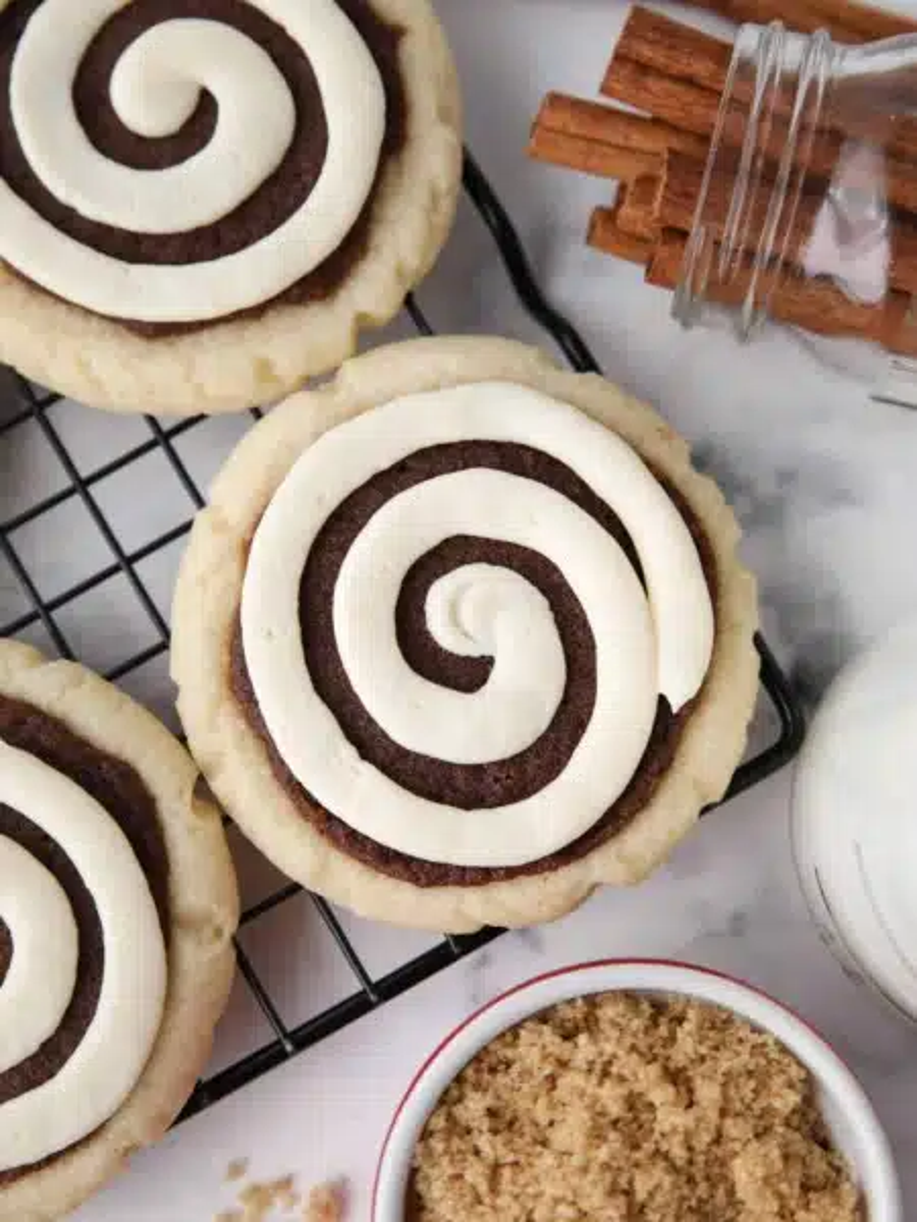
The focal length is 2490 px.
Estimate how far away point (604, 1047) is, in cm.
39.3
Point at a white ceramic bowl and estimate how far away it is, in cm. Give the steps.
Pixel: (646, 980)
Edges: (426, 1062), (854, 1078)
Size in the image = √((854 − 426)² + (1078 − 1062)²) = 428 px
True size ≈ 6.7 cm
Distance from the camera = focal length × true size ÷ size in the image = 2490 × 6.7 ÷ 428 = 39.0 cm
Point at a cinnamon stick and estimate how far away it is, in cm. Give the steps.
Pixel: (614, 127)
Edges: (538, 110), (706, 147)
Size in the image = √((706 − 538)² + (147 − 110)²) = 172 px
True size ≈ 2.8 cm
Distance from the camera = focal length × true size ÷ size in the image = 2490 × 2.8 ÷ 172 = 40.5 cm
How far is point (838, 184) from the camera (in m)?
0.40
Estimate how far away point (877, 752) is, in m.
0.38
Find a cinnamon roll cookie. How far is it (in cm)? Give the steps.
Pixel: (463, 636)
Edges: (304, 396), (626, 880)
Size in the image = √((626 − 304)² + (880 − 396)²) = 581 px
True size ≈ 9.2 cm
Distance from the camera = focal length × true size ÷ size in the image = 2490 × 9.2 ÷ 581 = 39.4 cm
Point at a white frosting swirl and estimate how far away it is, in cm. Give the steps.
Pixel: (477, 620)
Edges: (375, 840), (571, 408)
Size in the image = √((571 − 375)² + (840 − 408)²) = 474 px
True size ≈ 7.5 cm
Distance from the camera = focal length × true size ÷ size in the image = 2490 × 7.5 ÷ 474 = 39.4 cm
